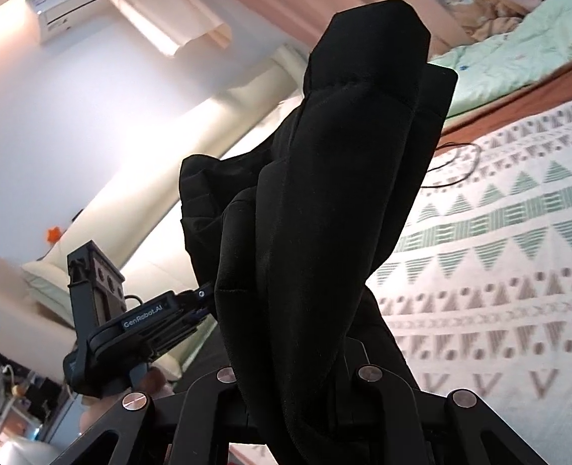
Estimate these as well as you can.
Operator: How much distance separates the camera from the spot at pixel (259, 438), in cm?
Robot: 6.6
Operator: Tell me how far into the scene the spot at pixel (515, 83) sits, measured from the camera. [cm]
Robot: 69.0
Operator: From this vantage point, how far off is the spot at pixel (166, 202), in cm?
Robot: 113.7
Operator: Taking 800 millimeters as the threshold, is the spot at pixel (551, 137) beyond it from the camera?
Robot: no
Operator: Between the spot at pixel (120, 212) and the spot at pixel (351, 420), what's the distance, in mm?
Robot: 1175
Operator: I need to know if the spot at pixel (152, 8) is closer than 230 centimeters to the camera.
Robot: yes
